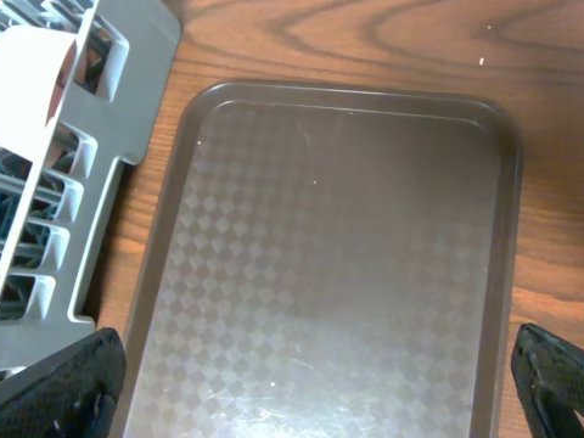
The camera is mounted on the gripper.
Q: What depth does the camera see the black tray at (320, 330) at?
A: 32.2 centimeters
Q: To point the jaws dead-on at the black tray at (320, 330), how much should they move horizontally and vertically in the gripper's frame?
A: Right 0.7 centimeters / down 14.6 centimeters
